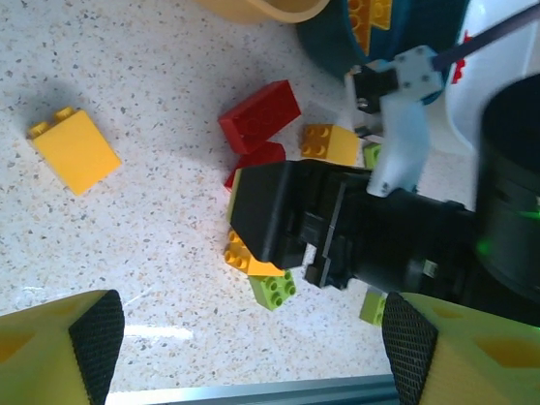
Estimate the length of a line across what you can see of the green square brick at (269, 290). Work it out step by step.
Real span ≈ 3.6 cm
Opposite edges: (255, 295), (294, 283)
Span in the image = √((294 - 255)² + (295 - 283)²) = 41 px
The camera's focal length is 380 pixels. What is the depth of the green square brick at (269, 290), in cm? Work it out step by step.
Depth = focal length × real span / span in the image = 380 × 3.6 / 41 = 33.4 cm
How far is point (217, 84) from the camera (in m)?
0.291
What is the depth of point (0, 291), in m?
0.219
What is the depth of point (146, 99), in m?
0.260
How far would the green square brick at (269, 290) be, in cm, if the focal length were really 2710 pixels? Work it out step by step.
Depth = focal length × real span / span in the image = 2710 × 3.6 / 41 = 238.0 cm
